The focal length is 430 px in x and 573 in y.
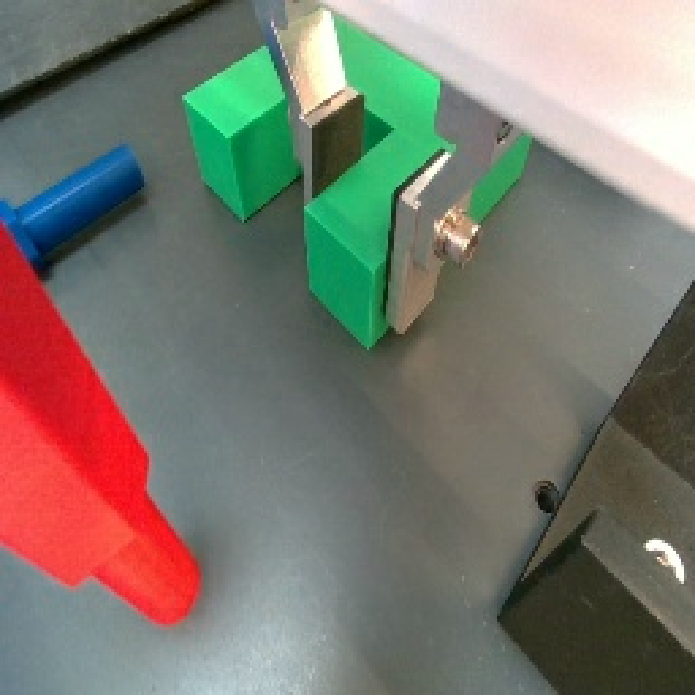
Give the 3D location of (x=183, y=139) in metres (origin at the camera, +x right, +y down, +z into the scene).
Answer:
(-0.074, -0.075, 0.201)

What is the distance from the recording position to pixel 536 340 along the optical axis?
0.15 m

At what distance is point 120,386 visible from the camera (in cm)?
14.0

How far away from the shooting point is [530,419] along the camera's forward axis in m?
0.13

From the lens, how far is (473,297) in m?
0.16

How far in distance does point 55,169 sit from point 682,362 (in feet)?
0.81

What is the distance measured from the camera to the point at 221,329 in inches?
5.93

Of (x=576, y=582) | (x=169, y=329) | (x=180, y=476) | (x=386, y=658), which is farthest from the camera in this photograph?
(x=169, y=329)

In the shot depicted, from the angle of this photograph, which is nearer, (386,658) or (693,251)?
(386,658)

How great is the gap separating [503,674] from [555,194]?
14.5 centimetres

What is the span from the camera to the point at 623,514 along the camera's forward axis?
11.3 centimetres

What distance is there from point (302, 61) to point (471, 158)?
6.1cm

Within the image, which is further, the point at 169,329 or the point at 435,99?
the point at 435,99

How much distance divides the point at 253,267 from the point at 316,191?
0.108 ft

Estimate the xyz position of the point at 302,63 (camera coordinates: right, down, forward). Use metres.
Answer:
(-0.011, -0.066, 0.130)

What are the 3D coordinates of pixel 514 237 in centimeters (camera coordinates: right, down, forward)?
(7.0, -3.4, 16.9)

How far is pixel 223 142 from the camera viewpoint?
0.15 meters

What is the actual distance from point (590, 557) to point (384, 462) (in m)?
0.07

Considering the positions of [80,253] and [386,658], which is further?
[80,253]

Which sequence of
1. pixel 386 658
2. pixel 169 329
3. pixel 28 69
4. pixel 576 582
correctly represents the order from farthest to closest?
1. pixel 28 69
2. pixel 169 329
3. pixel 386 658
4. pixel 576 582

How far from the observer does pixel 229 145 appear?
0.15 meters

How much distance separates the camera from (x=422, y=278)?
5.36 inches

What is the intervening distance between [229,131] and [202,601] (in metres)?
0.12
